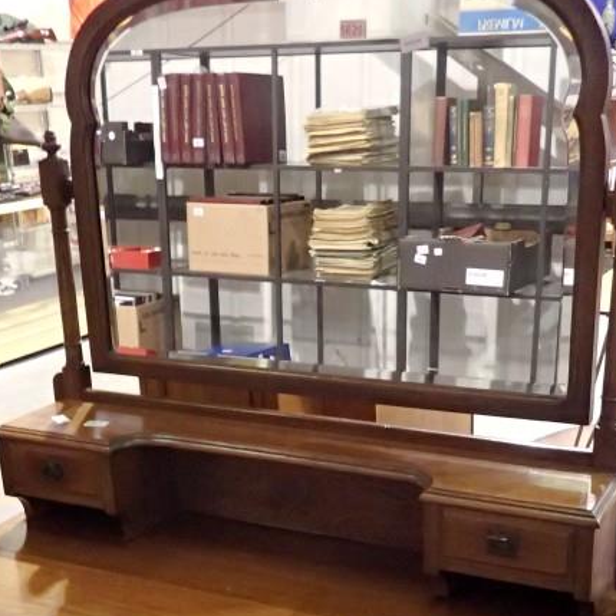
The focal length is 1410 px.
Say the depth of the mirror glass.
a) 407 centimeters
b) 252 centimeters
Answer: b
